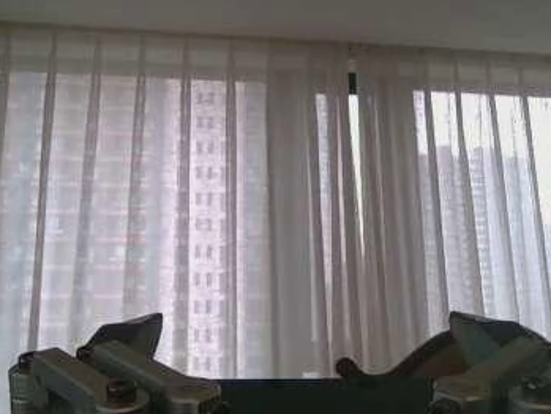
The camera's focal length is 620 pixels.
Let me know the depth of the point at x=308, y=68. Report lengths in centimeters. approximately 283 cm
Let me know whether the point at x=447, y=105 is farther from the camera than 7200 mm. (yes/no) no
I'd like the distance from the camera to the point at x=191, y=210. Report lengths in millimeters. approximately 2608 mm
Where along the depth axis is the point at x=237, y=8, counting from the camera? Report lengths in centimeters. approximately 240 cm
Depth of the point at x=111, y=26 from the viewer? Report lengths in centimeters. approximately 258 cm
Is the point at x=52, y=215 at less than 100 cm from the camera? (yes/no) no
